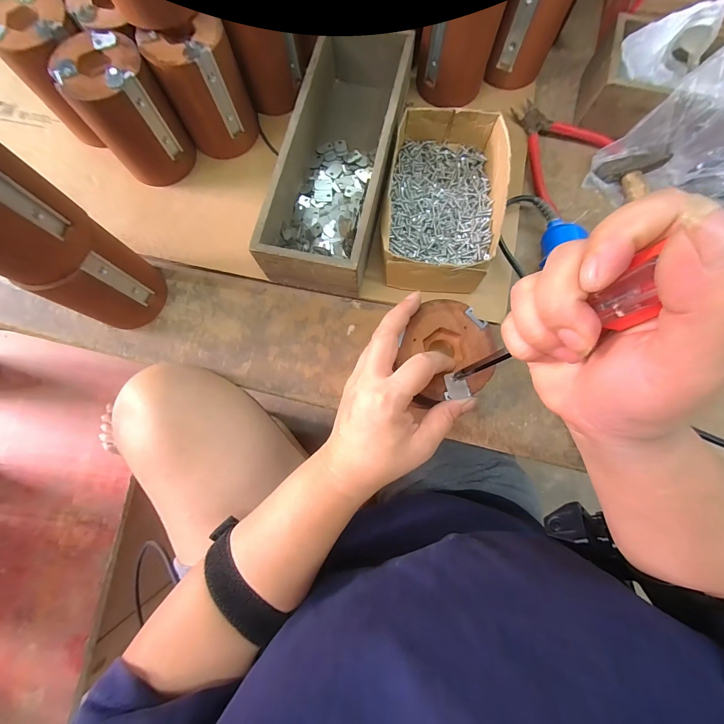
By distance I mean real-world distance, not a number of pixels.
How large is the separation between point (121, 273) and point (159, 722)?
0.321 m

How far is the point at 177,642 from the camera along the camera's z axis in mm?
189

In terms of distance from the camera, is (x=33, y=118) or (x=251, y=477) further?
(x=33, y=118)

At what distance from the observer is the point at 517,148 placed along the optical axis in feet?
1.220

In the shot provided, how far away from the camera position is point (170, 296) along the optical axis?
353 mm

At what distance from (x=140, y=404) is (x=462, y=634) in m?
0.273

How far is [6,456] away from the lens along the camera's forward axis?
546mm

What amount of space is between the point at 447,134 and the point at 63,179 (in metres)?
0.450

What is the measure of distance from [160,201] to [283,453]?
12.58 inches

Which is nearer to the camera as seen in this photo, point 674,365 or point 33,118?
point 674,365

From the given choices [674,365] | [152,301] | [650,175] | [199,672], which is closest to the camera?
[674,365]

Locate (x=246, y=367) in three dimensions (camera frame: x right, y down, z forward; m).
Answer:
(-0.124, 0.006, 0.335)

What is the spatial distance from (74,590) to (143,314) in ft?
1.654

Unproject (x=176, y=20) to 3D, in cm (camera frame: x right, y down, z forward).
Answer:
(-16.9, -31.0, 28.4)

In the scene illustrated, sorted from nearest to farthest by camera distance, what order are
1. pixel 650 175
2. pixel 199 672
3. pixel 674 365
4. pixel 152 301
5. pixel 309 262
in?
pixel 674 365 → pixel 199 672 → pixel 309 262 → pixel 152 301 → pixel 650 175

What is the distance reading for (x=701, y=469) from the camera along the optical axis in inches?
5.70

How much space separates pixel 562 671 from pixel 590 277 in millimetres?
158

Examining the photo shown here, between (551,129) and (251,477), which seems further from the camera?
(551,129)

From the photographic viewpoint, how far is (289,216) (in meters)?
0.343

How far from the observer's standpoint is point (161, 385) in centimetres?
26.1

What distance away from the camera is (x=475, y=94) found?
0.383m

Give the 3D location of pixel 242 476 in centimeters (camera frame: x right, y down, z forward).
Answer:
(-10.8, 10.3, 28.1)

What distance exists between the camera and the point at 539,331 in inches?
5.38
